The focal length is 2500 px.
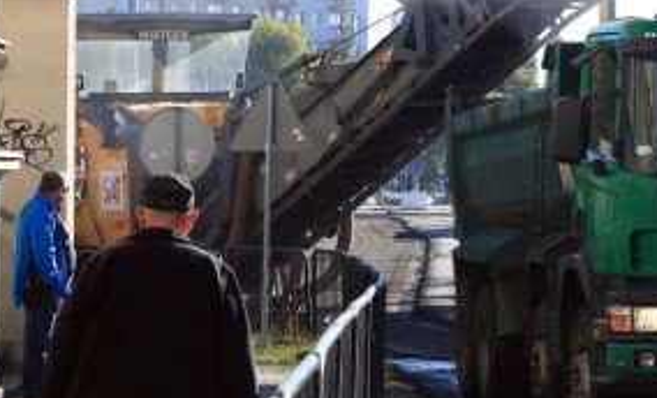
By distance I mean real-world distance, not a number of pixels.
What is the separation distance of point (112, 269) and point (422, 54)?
1801 centimetres

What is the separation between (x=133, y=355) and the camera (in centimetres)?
758

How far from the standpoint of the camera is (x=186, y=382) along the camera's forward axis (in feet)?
25.0

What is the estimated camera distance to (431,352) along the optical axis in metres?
26.9

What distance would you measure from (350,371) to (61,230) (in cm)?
825

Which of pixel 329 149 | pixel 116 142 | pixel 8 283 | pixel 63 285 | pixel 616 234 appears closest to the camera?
pixel 616 234

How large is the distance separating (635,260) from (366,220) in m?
64.0

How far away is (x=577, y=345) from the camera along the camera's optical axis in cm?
1487

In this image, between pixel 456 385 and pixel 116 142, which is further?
pixel 116 142

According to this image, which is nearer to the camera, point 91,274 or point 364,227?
point 91,274

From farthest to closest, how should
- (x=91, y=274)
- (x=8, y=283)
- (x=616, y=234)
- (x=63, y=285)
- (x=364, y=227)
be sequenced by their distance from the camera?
(x=364, y=227) > (x=8, y=283) > (x=63, y=285) > (x=616, y=234) > (x=91, y=274)

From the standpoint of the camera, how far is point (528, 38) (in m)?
25.4

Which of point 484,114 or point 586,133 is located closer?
point 586,133

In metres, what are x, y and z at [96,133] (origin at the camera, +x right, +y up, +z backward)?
(-3.08, 0.87, -33.44)

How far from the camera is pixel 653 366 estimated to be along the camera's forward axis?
1389cm

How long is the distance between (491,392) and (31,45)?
22.1 feet

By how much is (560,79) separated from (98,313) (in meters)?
8.52

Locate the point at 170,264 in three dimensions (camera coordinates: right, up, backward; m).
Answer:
(-0.48, -0.20, -7.61)

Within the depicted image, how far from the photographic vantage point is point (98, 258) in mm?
7690

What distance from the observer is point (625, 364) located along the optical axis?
13878 mm

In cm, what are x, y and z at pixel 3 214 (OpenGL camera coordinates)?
(-299, -14, -2325)

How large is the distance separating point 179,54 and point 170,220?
1159 inches

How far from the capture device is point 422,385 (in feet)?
70.0
